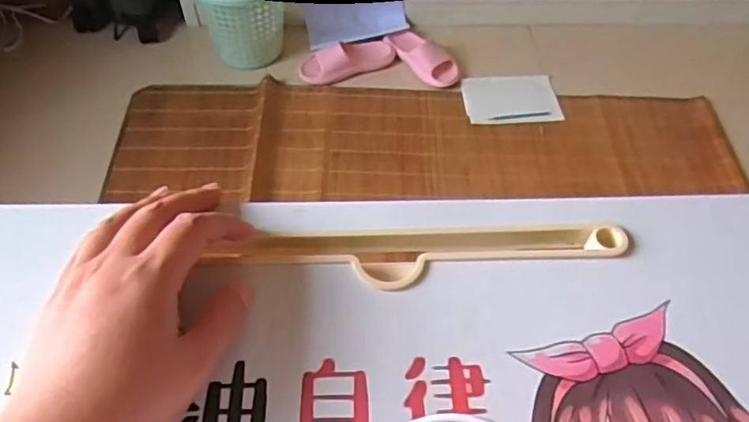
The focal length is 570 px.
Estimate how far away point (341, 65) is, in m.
1.61
